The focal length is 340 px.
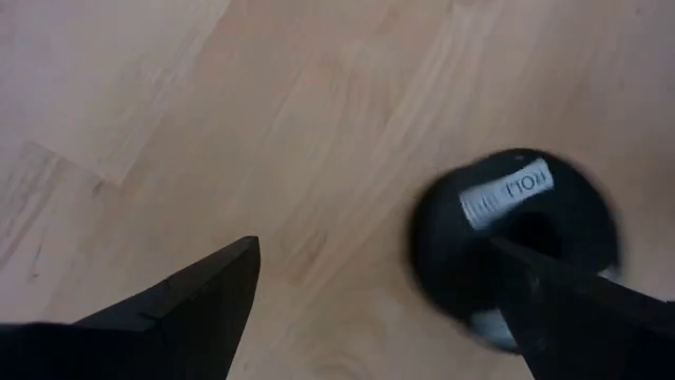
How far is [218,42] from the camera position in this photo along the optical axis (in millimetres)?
148

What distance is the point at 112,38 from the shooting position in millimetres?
146

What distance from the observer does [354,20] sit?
0.152 meters

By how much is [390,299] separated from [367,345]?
2.1 centimetres

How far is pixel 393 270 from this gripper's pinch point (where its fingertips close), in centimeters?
3.7

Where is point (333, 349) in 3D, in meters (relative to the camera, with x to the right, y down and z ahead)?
(-0.003, 0.063, 0.137)

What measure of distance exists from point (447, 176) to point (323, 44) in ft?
0.260

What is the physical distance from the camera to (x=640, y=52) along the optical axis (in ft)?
0.515

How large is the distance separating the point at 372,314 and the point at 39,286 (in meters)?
0.133

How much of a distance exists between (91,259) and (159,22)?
0.104m

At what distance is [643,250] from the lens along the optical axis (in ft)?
0.484

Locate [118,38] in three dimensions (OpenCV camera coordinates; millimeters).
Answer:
(-96, -67, 146)

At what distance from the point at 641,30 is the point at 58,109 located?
10.35 inches

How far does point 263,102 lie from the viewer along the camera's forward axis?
0.147 m

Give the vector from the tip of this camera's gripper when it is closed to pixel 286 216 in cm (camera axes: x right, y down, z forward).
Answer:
(-3.2, -0.9, 3.3)

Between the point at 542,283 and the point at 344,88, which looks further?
the point at 344,88

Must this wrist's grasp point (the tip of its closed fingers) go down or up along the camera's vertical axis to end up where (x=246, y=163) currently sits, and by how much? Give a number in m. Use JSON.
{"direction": "up", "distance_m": 0.032}

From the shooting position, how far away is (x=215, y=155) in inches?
5.65

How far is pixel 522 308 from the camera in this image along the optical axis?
0.086 metres

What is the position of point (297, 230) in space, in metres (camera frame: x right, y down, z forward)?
(-0.018, 0.015, 0.142)

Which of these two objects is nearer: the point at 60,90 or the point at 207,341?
the point at 207,341

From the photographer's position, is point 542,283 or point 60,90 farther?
point 60,90

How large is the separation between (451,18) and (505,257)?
115 millimetres

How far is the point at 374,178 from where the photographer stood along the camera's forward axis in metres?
0.146

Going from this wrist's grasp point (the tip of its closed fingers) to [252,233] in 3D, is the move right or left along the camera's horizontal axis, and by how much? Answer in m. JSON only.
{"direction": "left", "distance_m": 0.046}
